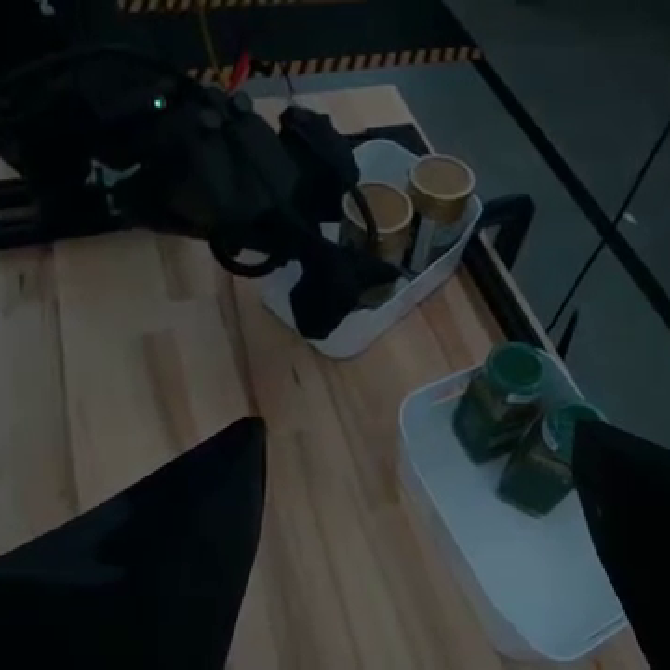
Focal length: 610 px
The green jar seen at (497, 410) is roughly 5 centimetres across.
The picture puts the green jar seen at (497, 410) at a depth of 43 centimetres.
